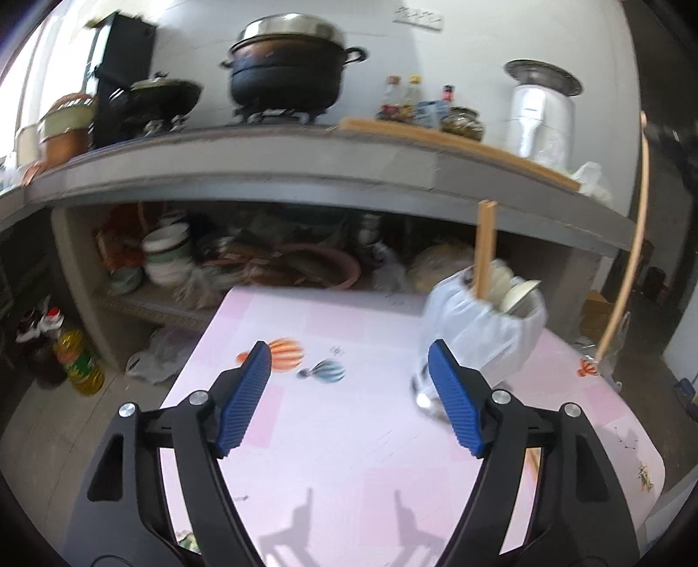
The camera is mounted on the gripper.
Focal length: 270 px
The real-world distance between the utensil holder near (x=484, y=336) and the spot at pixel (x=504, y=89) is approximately 96.7 centimetres.
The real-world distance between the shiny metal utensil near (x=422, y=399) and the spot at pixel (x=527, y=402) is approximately 17.5 centimetres.
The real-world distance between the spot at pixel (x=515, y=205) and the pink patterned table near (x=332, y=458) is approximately 42.1 centimetres.
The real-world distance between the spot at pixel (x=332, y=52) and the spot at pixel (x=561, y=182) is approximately 51.0 centimetres.
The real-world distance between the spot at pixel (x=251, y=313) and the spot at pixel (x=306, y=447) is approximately 24.2 centimetres.
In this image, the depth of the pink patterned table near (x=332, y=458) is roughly 23.6 centimetres.
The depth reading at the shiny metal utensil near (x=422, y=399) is 31.2 centimetres.
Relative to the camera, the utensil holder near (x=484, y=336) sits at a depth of 21.6 centimetres.
